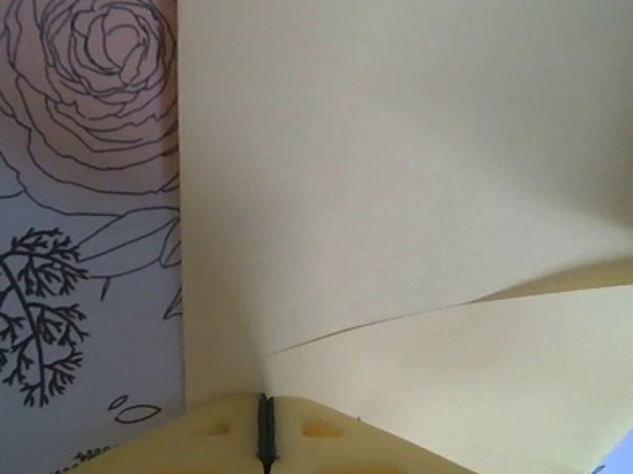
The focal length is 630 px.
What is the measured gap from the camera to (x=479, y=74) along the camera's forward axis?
0.100 metres

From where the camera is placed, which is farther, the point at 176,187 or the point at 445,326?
the point at 445,326

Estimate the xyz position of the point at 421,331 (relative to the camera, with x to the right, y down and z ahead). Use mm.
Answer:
(17, 16, 108)

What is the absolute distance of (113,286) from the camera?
0.080 metres

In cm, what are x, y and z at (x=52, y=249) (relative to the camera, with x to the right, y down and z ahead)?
(-3.3, 0.2, 7.5)

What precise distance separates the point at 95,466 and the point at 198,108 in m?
0.045

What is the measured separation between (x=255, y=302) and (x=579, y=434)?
0.085 m

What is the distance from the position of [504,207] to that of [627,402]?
0.208ft

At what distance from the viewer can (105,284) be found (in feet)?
0.262

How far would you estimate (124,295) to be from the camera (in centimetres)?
8.1

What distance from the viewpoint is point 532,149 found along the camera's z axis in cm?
10.9

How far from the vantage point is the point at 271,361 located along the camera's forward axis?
9.5 centimetres

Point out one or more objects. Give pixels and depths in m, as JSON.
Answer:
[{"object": "yellow paper sheet", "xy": [458, 100], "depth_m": 0.099}]

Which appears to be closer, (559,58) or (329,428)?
(329,428)

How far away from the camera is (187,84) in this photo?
0.257ft

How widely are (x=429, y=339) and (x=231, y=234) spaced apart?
42 mm

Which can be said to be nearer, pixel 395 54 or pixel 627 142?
pixel 395 54

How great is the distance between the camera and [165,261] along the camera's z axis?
0.083 meters
